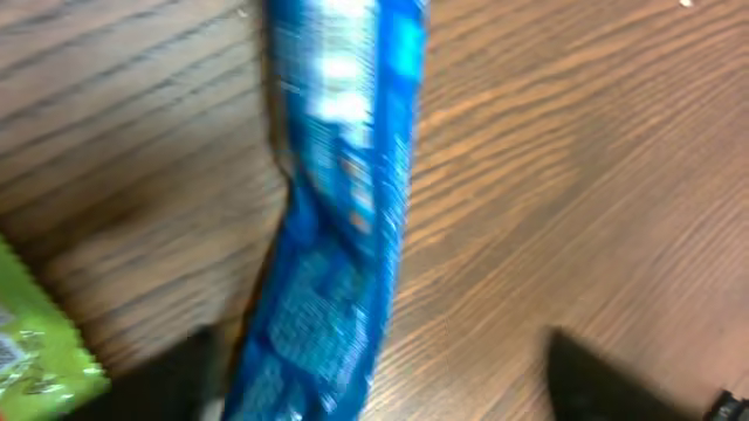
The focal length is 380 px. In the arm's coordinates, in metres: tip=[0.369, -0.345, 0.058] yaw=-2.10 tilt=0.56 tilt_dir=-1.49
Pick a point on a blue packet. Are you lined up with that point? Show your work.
Blue packet: pixel (346, 42)
Going straight down, the gripper lands at: (328, 301)
Error right in the picture: about 0.007 m
Error up in the picture: about 0.082 m
Picture right, in the arm's axes = (cos(yaw), sin(yaw)) = (cos(-2.10), sin(-2.10)) = (-0.505, -0.863)
Picture up, in the arm's axes = (-sin(yaw), cos(yaw)) = (0.863, -0.505)
Move = error right * picture right + error up * picture up = 0.007 * (-0.505, -0.863) + 0.082 * (0.863, -0.505) = (0.067, -0.047) m
Target = tip + move = (0.369, -0.345) + (0.067, -0.047) = (0.436, -0.392) m
Distance to move = sqrt(0.067^2 + (-0.047)^2) = 0.082 m
Lined up (within 0.02 m)? 0.082 >= 0.02, so no
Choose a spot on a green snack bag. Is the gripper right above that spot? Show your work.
Green snack bag: pixel (53, 378)
Going straight down, the gripper lands at: (328, 301)
Error right in the picture: about -0.075 m
Error up in the picture: about -0.014 m
Picture right, in the arm's axes = (cos(yaw), sin(yaw)) = (cos(-2.10), sin(-2.10)) = (-0.505, -0.863)
Picture up, in the arm's axes = (-sin(yaw), cos(yaw)) = (0.863, -0.505)
Move = error right * picture right + error up * picture up = -0.075 * (-0.505, -0.863) + (-0.014) * (0.863, -0.505) = (0.026, 0.072) m
Target = tip + move = (0.369, -0.345) + (0.026, 0.072) = (0.395, -0.273) m
Distance to move = sqrt(0.026^2 + 0.072^2) = 0.077 m
Lined up (within 0.02 m)? 0.077 >= 0.02, so no
